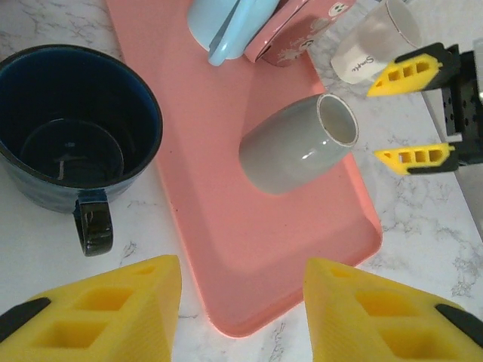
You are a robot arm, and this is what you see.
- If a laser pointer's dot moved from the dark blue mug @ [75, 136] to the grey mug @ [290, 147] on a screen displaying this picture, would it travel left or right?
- Right
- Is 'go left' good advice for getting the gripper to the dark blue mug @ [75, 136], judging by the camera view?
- Yes
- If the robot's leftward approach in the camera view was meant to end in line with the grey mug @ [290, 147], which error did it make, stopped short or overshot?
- Overshot
